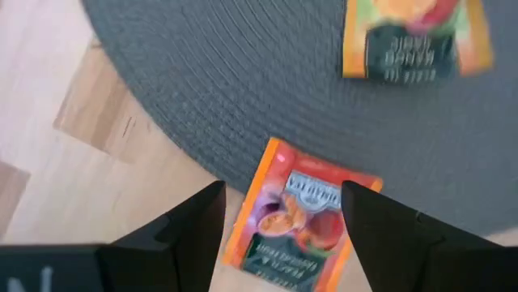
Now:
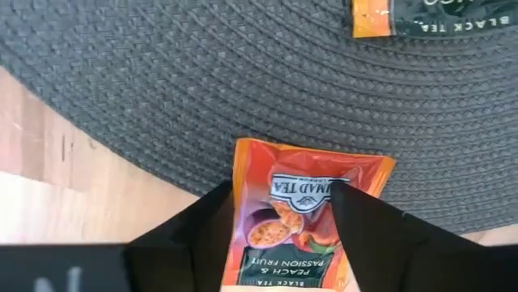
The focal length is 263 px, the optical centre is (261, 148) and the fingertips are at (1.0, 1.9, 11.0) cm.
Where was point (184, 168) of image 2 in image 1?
[213, 153]
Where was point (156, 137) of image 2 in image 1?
[198, 126]
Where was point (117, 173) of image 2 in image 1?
[162, 150]
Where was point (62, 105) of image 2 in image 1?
[140, 93]
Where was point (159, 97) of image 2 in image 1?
[208, 98]
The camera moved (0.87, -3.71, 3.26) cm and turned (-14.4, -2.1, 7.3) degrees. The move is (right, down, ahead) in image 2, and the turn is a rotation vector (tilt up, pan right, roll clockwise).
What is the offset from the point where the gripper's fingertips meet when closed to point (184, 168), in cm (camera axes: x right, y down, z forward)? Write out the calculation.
In image 1: (213, 153)
Lens distortion: small
Without the rotation = (213, 153) rotated by (14.4, 2.1, -7.3) degrees = (219, 92)
Disparity in y = 92 − 168 = -76 px
Pixels from centre = 92 − 148 = -56 px
Depth = (focal length × move down − pixels from centre × move ahead) ÷ disparity = (263 × (-3.71) − (-56) × 3.26) ÷ (-76) = (-975.73 − (-182.56)) ÷ (-76) = -793.17 ÷ (-76) = 10.4 cm
Right of the camera = (x − centre x) × depth ÷ focal length = (184 − 261) × 10.4 ÷ 263 = -3.0 cm
Down from the camera = (y − centre y) × depth ÷ focal length = (168 − 148) × 10.4 ÷ 263 = 0.8 cm
From the fingertips = (right, down, depth) − fingertips = (-3.0, 0.8, 10.4) − (1.0, 1.9, 11.0) = (-4.0, -1.1, -0.6) cm
Is that point where the fingertips would close? maybe
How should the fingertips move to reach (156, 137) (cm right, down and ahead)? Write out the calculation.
In image 1: (198, 126)
Lens distortion: small
Without the rotation = (198, 126) rotated by (14.4, 2.1, -7.3) degrees = (199, 65)
Disparity in y = 65 − 137 = -72 px
Pixels from centre = 65 − 148 = -83 px
Depth = (focal length × move down − pixels from centre × move ahead) ÷ disparity = (263 × (-3.71) − (-83) × 3.26) ÷ (-72) = (-975.73 − (-270.58)) ÷ (-72) = -705.15 ÷ (-72) = 9.8 cm
Right of the camera = (x − centre x) × depth ÷ focal length = (156 − 261) × 9.8 ÷ 263 = -3.9 cm
Down from the camera = (y − centre y) × depth ÷ focal length = (137 − 148) × 9.8 ÷ 263 = -0.4 cm
From the fingertips = (right, down, depth) − fingertips = (-3.9, -0.4, 9.8) − (1.0, 1.9, 11.0) = (-4.9, -2.3, -1.2) cm
Is that point where the fingertips would close? no
